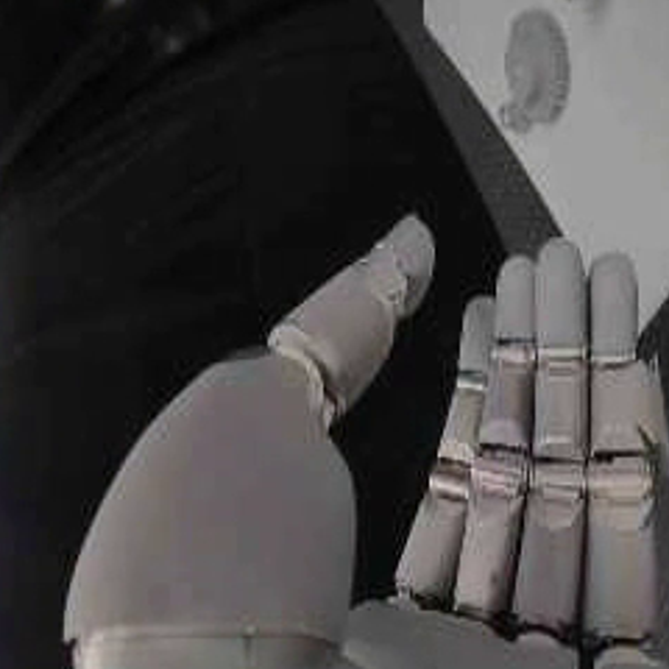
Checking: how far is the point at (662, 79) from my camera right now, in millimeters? 115
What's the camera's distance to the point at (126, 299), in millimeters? 949
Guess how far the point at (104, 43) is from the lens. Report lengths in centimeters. 113.8
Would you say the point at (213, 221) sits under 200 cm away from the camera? yes
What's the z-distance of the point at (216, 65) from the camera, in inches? 51.9
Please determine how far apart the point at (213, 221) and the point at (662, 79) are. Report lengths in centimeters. 97.8
